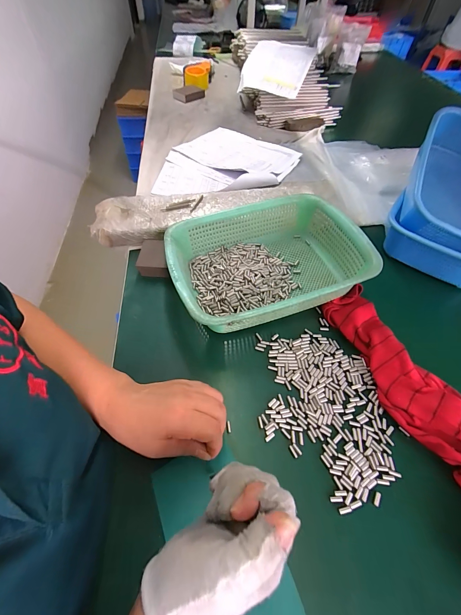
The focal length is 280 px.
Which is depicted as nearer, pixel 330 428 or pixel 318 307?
pixel 330 428

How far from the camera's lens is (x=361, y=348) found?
0.399 metres

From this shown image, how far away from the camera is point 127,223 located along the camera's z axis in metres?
0.501

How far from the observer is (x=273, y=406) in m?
0.353

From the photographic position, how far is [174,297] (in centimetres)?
46.5

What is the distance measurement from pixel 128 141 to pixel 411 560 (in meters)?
2.118

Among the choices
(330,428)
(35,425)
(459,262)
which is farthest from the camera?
(459,262)

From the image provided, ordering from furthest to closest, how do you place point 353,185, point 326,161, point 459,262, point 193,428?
1. point 326,161
2. point 353,185
3. point 459,262
4. point 193,428

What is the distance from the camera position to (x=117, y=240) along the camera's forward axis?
0.505 metres

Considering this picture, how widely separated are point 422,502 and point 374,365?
0.493 feet

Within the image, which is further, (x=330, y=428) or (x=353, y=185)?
(x=353, y=185)

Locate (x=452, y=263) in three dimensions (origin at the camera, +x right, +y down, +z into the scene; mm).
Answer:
(371, -73, 460)

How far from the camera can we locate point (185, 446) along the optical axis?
0.294m

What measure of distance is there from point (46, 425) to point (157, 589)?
0.430 feet

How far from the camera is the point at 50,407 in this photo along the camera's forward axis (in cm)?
20.8

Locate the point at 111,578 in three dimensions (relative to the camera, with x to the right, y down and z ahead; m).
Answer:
(-0.107, 0.244, 0.251)

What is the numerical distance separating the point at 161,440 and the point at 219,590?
139mm

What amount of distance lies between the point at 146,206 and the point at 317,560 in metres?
0.574

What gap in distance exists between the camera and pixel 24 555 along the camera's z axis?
15.8cm

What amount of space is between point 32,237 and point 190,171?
111.6 centimetres

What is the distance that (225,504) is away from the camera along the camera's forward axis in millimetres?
215

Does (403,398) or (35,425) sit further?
(403,398)

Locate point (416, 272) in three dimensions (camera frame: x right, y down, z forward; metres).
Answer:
(0.351, -0.067, 0.519)
